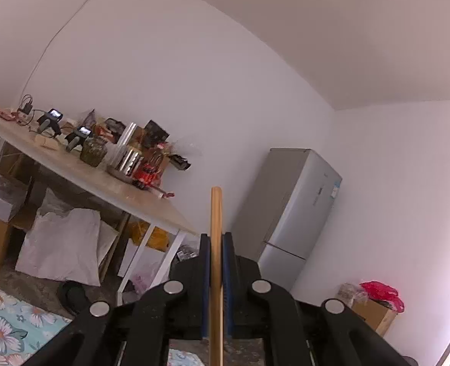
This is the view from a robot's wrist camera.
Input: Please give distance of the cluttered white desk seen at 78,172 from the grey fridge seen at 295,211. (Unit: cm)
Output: 167.2cm or so.
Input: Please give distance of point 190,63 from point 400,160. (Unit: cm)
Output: 221.5cm or so.
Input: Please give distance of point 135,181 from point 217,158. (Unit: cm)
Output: 115.9cm or so.
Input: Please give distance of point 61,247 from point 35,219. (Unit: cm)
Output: 24.2cm or so.
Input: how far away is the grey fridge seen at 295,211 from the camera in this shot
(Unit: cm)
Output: The camera is 191.9cm from the grey fridge seen at 295,211.
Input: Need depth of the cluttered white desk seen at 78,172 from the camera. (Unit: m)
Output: Roughly 0.679m.
